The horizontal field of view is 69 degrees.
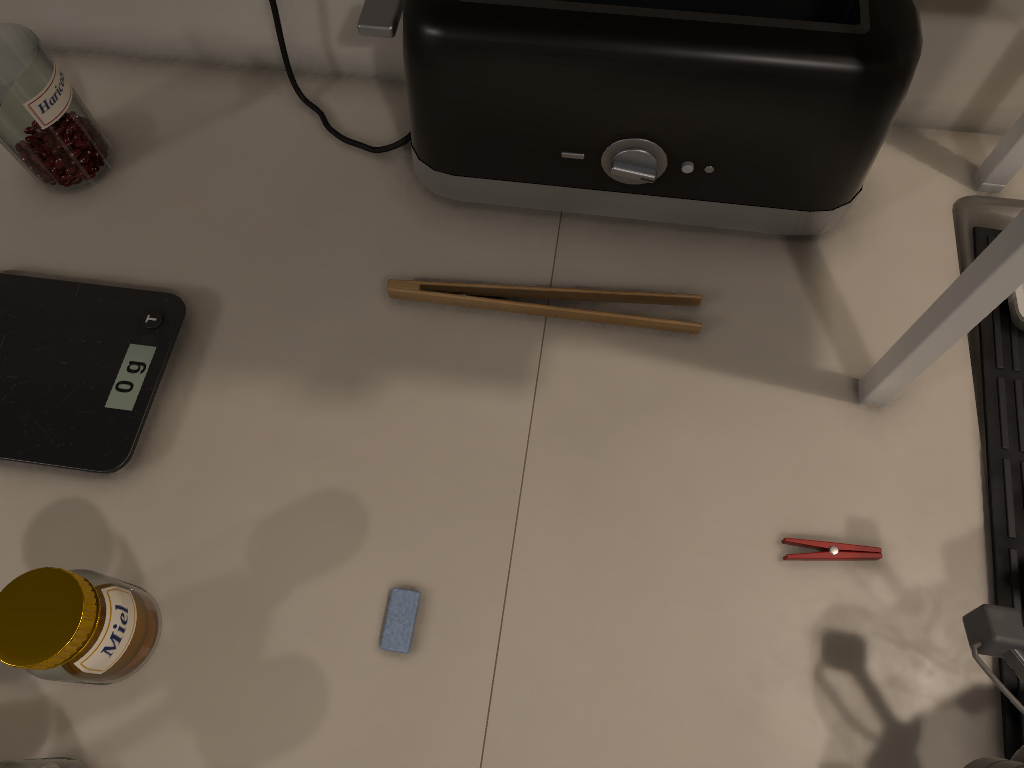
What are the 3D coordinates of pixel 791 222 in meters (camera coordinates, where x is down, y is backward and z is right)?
(-0.145, -0.666, 0.251)

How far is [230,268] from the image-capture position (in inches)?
27.30

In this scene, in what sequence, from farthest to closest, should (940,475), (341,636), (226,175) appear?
(226,175) → (940,475) → (341,636)

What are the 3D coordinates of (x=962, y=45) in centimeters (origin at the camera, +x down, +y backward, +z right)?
(-30.0, -65.6, 39.9)

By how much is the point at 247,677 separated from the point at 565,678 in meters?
0.233

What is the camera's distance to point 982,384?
2.036 feet

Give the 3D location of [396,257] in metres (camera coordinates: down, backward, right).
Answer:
(-0.118, -0.694, -0.108)

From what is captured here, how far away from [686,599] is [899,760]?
17.4 cm

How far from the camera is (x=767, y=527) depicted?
581 mm

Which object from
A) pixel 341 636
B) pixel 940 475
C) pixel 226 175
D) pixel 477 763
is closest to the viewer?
pixel 477 763

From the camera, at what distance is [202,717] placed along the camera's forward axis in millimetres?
533

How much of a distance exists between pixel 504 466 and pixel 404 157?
34.1 centimetres

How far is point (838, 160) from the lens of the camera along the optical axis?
59.7cm

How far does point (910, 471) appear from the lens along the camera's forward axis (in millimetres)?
597

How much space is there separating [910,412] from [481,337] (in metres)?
0.367

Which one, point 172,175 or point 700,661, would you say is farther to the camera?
point 172,175

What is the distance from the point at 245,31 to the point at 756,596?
721 millimetres

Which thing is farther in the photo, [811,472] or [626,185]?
[626,185]

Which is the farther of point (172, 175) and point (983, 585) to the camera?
point (172, 175)

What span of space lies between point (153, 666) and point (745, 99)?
610 mm

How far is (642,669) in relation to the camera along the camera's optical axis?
0.539 metres

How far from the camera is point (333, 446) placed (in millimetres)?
617

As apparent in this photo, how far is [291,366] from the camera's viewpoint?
64.9 centimetres
